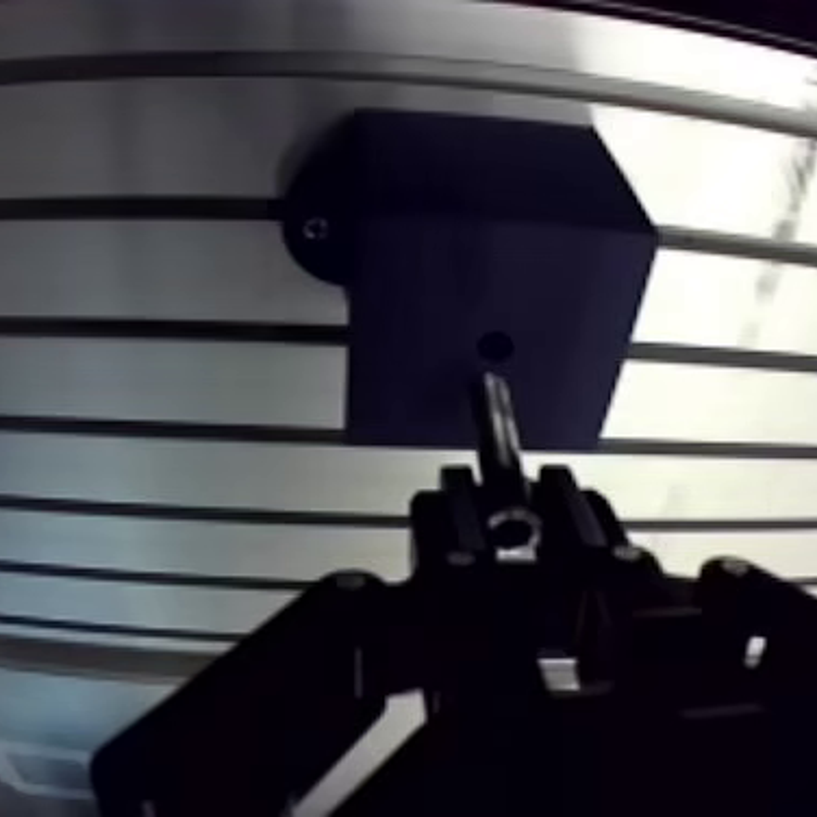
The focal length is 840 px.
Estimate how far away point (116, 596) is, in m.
0.406
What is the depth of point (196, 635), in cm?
43.1
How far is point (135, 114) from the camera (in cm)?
24.1
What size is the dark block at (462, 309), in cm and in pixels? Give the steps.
Actual size ~ 9.8 cm
Opposite edges: (456, 446), (472, 116)
Size in the image = sqrt((472 - 456)**2 + (446 - 116)**2) = 330 px
